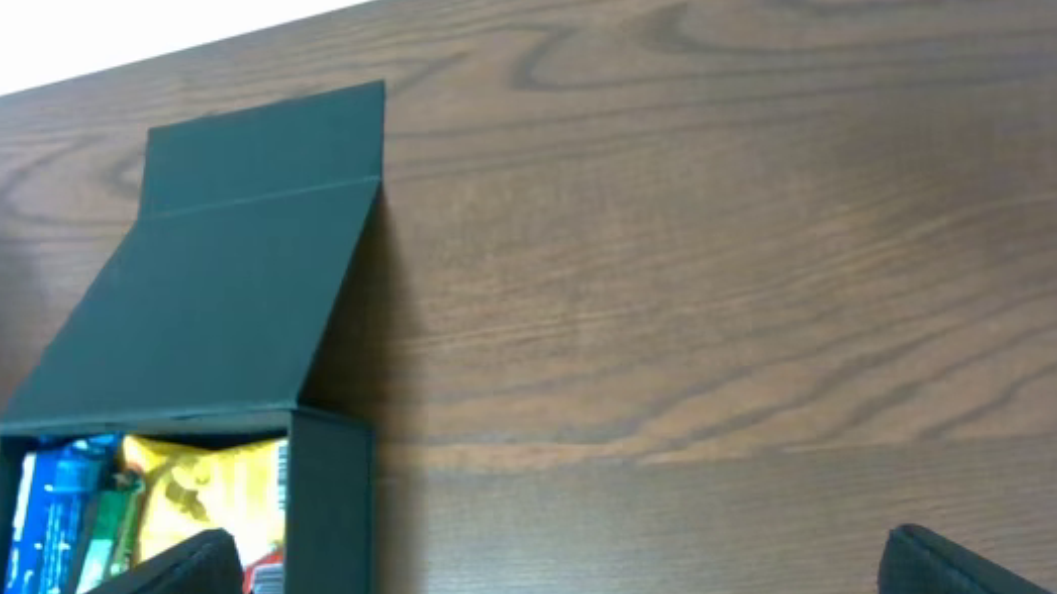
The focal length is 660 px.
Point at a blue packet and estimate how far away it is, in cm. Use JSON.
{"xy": [65, 471], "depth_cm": 36.4}
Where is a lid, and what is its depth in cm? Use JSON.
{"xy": [186, 340], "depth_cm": 37.6}
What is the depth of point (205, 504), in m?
0.368
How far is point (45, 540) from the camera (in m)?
0.353
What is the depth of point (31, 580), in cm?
34.7
